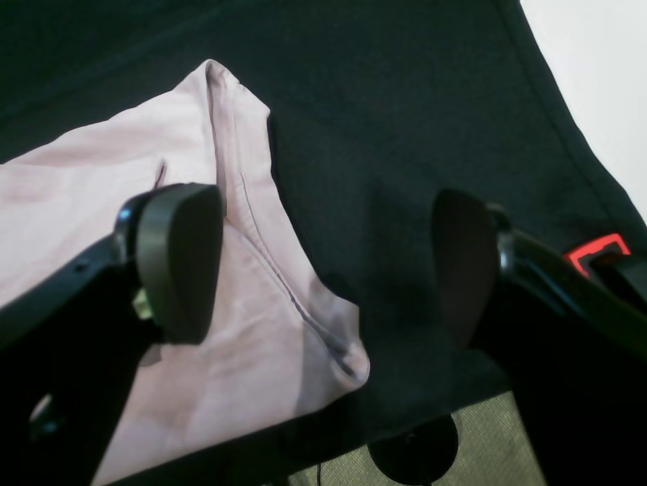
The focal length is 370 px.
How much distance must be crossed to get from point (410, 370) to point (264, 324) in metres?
0.083

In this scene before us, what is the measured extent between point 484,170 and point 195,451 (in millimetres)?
223

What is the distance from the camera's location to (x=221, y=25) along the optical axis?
0.233m

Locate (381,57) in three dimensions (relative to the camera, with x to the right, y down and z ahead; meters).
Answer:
(0.035, -0.111, 0.222)

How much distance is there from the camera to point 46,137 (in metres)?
0.232

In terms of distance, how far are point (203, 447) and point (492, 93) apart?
0.254 m

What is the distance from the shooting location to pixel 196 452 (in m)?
0.202

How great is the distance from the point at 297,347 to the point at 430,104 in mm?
157

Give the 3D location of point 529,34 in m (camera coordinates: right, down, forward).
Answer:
(0.119, -0.121, 0.213)

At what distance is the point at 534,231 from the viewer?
0.200 meters

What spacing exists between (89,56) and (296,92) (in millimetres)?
140

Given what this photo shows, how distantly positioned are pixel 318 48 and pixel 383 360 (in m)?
0.188

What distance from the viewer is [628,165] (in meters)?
0.202

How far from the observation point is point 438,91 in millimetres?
215

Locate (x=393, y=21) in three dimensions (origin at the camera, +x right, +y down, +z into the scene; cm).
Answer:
(4.3, -13.4, 22.4)

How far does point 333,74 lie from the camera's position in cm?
22.3

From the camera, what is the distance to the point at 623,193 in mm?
199

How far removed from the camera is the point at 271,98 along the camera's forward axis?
22.3 cm
